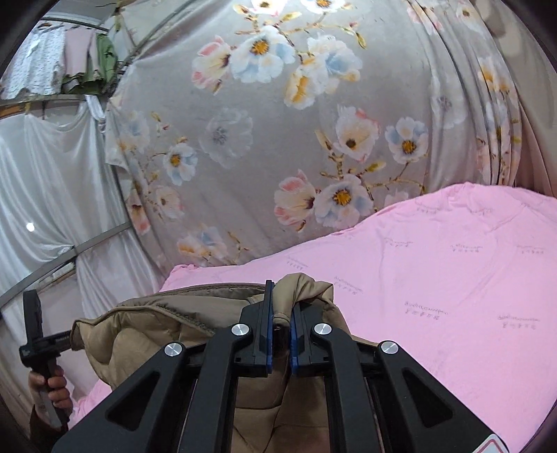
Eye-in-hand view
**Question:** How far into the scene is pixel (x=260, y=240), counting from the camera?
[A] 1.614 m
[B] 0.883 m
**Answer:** [B] 0.883 m

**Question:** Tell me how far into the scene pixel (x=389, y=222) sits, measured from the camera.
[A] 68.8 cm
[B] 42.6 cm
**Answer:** [A] 68.8 cm

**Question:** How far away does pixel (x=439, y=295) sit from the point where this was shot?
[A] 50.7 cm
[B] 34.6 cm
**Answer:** [B] 34.6 cm

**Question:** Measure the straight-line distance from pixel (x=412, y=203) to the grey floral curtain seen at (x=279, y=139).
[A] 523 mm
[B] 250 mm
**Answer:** [A] 523 mm

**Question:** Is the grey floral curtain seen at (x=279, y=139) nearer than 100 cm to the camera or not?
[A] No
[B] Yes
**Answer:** [B] Yes

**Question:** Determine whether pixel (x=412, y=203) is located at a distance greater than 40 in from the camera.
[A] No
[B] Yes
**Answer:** [A] No

